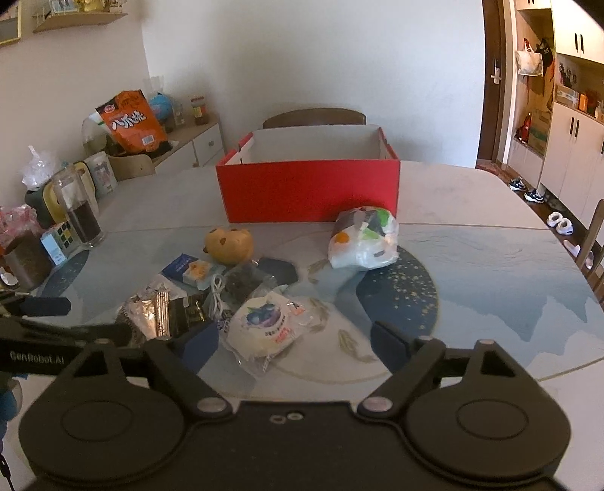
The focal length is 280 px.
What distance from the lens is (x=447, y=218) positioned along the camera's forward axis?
42.8 centimetres

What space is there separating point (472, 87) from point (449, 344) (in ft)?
4.213

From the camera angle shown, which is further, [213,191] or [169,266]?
[213,191]

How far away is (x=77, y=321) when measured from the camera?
1.052 ft

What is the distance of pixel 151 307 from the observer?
284 mm

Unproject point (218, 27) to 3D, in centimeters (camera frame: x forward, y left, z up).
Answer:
(90.9, 35.3, 104.5)

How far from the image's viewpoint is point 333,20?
856mm

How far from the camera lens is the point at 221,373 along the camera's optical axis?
258 millimetres

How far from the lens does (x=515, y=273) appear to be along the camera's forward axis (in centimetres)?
31.4

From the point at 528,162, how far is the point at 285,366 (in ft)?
9.661

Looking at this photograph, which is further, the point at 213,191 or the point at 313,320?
the point at 213,191

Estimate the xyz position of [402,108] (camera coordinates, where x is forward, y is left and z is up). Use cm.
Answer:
(107.7, -48.3, 68.2)

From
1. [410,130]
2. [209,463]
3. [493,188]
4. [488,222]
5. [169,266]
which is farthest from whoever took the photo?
[410,130]

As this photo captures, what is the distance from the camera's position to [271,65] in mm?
1030

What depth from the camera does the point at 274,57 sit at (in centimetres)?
100.5

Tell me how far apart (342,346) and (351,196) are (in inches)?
9.07

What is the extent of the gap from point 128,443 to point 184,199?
0.604m

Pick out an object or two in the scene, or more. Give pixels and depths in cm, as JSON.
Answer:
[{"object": "white bag", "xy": [362, 238], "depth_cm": 33.3}, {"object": "open red box", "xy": [310, 189], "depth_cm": 41.0}, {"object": "white bun packet", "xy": [264, 325], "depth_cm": 24.9}]
